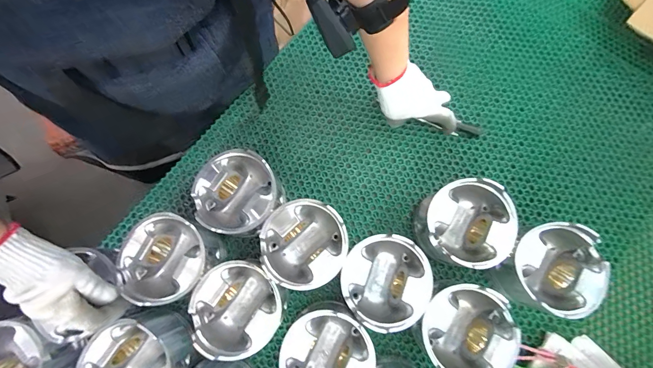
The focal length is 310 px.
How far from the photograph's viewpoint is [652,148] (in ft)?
1.616

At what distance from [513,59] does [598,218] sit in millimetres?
291

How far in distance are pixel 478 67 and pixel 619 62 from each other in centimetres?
23.3

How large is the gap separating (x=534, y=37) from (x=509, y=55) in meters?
0.055

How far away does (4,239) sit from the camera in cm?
29.9

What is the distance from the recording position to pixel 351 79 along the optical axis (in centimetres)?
52.9

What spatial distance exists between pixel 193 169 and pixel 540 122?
0.577m

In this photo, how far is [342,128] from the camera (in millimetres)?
511

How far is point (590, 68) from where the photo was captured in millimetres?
516

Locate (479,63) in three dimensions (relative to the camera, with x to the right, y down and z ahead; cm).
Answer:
(26.6, -20.9, 53.3)

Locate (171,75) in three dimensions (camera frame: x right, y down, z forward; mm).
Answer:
(-158, -110, 312)

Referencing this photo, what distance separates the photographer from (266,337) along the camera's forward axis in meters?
0.369

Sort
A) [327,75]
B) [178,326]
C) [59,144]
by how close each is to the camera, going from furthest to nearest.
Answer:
[59,144] → [327,75] → [178,326]

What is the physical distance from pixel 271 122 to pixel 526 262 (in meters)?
0.421

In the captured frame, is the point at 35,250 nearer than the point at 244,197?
Yes

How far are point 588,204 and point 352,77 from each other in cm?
42.7

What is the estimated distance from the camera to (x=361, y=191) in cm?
49.2

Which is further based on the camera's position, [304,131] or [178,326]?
[304,131]

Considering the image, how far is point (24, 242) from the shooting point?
30.9 centimetres

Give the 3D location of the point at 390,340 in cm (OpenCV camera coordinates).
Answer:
(9.4, 22.7, 44.4)

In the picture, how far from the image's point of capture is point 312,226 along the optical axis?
0.443 meters

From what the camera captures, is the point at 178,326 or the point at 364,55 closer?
the point at 178,326

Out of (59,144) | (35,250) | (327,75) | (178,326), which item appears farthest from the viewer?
(59,144)
